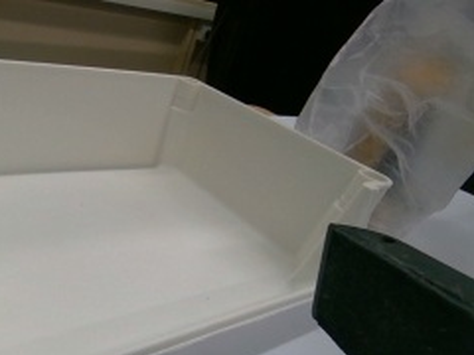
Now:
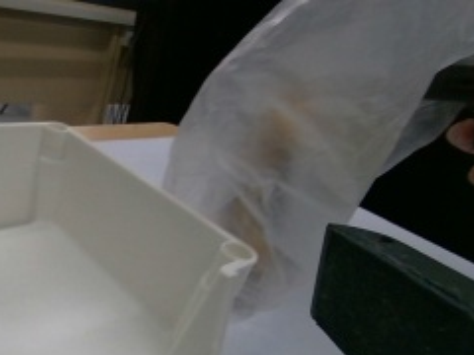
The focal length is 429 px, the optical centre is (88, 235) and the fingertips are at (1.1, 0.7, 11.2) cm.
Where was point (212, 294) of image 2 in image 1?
[349, 211]
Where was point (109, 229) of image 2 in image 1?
[235, 170]
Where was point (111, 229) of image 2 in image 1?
[237, 169]
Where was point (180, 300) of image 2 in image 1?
[306, 227]
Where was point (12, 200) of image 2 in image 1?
[140, 144]
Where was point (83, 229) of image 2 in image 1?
[207, 172]
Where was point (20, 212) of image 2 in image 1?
[146, 155]
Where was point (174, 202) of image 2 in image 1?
[308, 139]
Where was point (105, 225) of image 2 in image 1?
[231, 166]
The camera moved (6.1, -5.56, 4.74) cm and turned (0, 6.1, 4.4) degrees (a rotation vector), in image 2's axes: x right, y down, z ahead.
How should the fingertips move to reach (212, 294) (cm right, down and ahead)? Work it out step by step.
Same point in image 1: (349, 211)
Lens distortion: small
Corrected for the turn = (349, 211) rotated by (0, -6.1, -4.4) degrees = (288, 195)
Shift in y = 195 - 294 = -99 px
Pixels from centre = 195 - 235 = -40 px
Depth = (focal length * move down - pixels from centre * move ahead) / shift = (429 * (-5.56) - (-40) * 4.74) / (-99) = (-2385.24 - (-189.6)) / (-99) = -2195.64 / (-99) = 22.2 cm
Right of the camera = (x - centre x) * depth / focal length = (212 - 88) * 22.2 / 429 = 6.4 cm
Down from the camera = (y - centre y) * depth / focal length = (294 - 235) * 22.2 / 429 = 3.1 cm
From the fingertips = (right, down, depth) - fingertips = (6.4, 3.1, 22.2) - (1.1, 0.7, 11.2) = (5.3, 2.4, 11.0) cm
Between the fingers? no
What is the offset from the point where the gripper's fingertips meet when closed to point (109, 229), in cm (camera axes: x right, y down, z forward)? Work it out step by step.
Same point in image 1: (235, 170)
Lens distortion: small
Corrected for the turn = (235, 170) rotated by (0, -6.1, -4.4) degrees = (180, 163)
Shift in x = 180 - 109 = 71 px
Pixels from centre = 180 - 88 = 92 px
Depth = (focal length * move right - pixels from centre * move ahead) / shift = (429 * 6.1 - 92 * 4.74) / 71 = (2616.9 - 436.08) / 71 = 2180.82 / 71 = 30.7 cm
Right of the camera = (x - centre x) * depth / focal length = (109 - 88) * 30.7 / 429 = 1.5 cm
Down from the camera = (y - centre y) * depth / focal length = (229 - 235) * 30.7 / 429 = -0.4 cm
From the fingertips = (right, down, depth) - fingertips = (1.5, -0.4, 30.7) - (1.1, 0.7, 11.2) = (0.4, -1.1, 19.5) cm
Between the fingers? no
